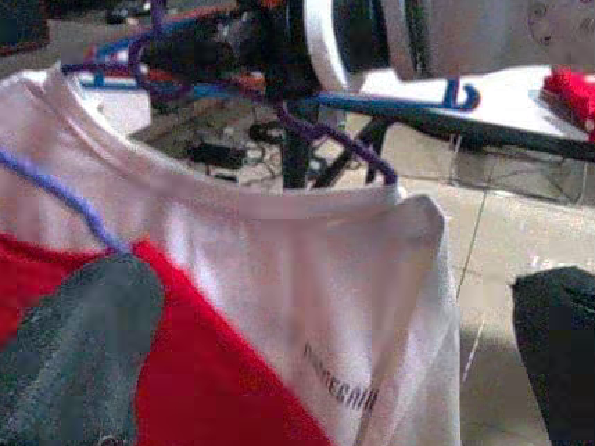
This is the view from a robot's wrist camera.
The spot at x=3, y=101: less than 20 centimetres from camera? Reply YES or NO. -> NO.
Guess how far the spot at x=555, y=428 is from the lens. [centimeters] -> 8.7 centimetres.
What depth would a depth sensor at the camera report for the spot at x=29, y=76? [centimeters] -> 35.4 centimetres.
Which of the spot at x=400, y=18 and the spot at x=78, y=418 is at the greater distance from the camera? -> The spot at x=400, y=18.
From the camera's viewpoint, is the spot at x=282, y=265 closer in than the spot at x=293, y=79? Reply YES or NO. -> NO.
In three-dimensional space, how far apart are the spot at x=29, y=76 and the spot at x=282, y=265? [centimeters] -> 20.0 centimetres.
